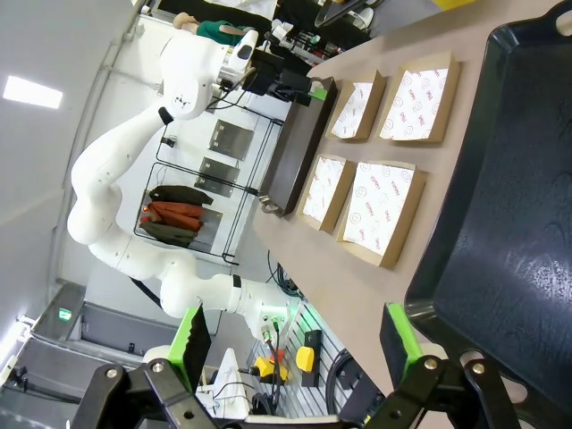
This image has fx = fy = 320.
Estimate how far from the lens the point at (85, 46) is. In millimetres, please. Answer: Close to 2547 mm.
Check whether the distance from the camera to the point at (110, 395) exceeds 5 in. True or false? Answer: false
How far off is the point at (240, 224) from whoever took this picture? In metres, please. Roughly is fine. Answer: That's 4.36 m.
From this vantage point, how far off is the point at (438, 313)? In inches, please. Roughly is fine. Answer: It's 13 in away.
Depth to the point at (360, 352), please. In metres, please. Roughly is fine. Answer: Close to 0.43 m.
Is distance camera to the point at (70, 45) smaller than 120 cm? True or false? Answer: false
